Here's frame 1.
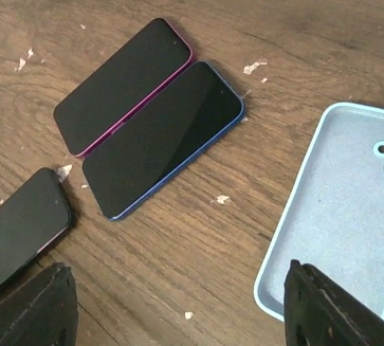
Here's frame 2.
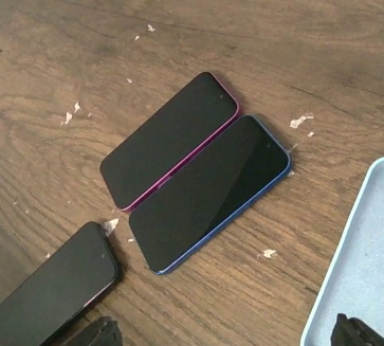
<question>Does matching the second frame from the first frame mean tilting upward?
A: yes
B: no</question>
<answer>A</answer>
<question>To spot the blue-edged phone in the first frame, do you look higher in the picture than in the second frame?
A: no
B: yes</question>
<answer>B</answer>
